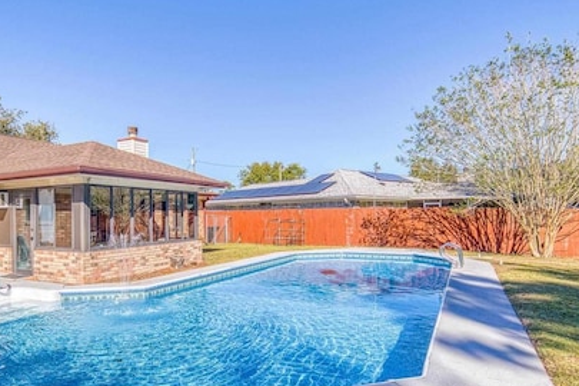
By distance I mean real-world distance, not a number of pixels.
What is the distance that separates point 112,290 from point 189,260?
4.24 m

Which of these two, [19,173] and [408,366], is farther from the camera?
[19,173]

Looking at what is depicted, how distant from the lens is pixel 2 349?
5.74 m

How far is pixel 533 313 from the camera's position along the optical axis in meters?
7.77

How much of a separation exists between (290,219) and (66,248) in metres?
13.8

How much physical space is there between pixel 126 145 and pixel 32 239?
17.4 feet

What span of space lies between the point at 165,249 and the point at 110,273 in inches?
86.5

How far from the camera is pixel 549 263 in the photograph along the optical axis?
15249 mm

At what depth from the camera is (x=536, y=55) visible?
52.1 feet

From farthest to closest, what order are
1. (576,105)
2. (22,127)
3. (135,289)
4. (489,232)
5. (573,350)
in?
1. (22,127)
2. (489,232)
3. (576,105)
4. (135,289)
5. (573,350)

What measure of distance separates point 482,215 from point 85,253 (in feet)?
52.5

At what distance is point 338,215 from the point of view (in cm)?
2153

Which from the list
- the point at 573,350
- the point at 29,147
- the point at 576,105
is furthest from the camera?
the point at 576,105

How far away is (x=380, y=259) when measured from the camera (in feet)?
57.4

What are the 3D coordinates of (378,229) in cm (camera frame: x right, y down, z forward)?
(406, 178, 2092)

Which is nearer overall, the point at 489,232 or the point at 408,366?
the point at 408,366

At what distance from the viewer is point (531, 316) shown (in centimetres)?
756

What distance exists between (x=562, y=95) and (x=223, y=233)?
16417 millimetres

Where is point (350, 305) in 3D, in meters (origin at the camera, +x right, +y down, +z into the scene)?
(1.33, 2.57, 9.80)

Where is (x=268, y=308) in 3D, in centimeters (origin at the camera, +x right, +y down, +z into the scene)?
(-51, 253, 916)

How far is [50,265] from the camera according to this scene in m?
9.82

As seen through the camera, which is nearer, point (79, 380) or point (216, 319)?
point (79, 380)

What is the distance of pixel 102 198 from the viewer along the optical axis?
10310 millimetres
